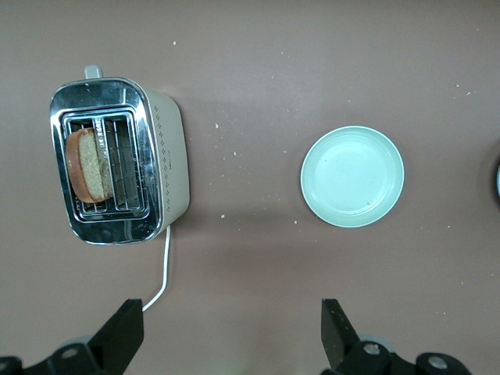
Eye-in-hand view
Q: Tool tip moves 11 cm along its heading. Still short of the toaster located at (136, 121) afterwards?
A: Yes.
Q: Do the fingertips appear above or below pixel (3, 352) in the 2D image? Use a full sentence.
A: In the 2D image, the fingertips are above pixel (3, 352).
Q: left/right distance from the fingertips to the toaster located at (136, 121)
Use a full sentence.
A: The side-to-side move that centers the gripper on the toaster located at (136, 121) is 15.6 cm left.
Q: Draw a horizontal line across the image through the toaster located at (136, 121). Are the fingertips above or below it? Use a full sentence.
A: The fingertips appear below the toaster located at (136, 121) in the image.
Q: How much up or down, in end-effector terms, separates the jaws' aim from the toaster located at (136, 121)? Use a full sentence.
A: In the gripper's frame, the toaster located at (136, 121)'s up/down displacement from the approach line is 13.7 cm up.
